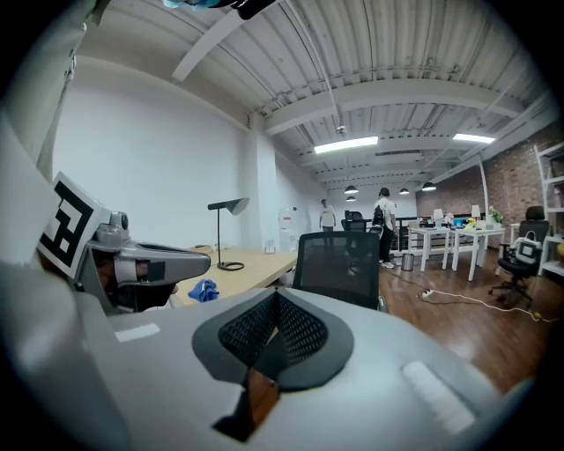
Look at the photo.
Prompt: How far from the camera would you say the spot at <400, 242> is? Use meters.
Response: 2.645 meters

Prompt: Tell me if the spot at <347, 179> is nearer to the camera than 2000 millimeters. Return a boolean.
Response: false

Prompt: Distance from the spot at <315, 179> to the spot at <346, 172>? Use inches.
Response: 48.2 inches

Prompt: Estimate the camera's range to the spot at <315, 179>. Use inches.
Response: 196.0 inches

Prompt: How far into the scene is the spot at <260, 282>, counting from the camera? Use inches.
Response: 25.7 inches

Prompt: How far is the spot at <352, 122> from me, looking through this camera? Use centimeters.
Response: 216.2 centimeters

